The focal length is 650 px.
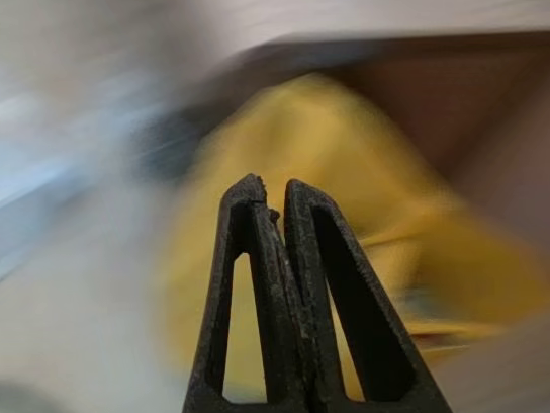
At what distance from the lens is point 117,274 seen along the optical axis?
0.782m

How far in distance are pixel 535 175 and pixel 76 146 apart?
57.5cm

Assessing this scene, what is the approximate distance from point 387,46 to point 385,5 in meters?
0.033

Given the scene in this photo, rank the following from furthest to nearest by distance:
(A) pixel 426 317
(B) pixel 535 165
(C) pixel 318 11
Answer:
(B) pixel 535 165 > (A) pixel 426 317 > (C) pixel 318 11

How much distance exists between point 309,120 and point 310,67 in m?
0.044

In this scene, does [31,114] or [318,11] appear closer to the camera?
[318,11]

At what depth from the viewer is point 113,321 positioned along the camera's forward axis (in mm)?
753

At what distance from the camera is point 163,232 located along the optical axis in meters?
0.831

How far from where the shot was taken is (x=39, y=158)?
79.8 centimetres

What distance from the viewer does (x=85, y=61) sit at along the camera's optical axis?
3.035ft

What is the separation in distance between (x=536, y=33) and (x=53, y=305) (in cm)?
58.3

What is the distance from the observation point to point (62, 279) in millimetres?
756

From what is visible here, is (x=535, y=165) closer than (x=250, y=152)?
No

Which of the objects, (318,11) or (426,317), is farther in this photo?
(426,317)

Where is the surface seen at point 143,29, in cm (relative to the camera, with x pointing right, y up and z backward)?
(-19.1, 25.0, -92.6)

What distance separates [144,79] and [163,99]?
0.046m

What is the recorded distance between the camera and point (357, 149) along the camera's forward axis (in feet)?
1.828

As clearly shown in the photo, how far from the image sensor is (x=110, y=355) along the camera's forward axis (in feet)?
2.403

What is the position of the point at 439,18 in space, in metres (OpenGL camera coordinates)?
(0.139, 0.161, -0.578)

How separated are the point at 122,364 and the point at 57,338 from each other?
0.080 meters

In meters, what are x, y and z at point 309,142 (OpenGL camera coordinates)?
(0.027, 0.054, -0.560)

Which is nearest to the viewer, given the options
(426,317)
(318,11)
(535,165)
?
(318,11)

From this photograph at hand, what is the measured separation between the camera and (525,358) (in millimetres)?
357
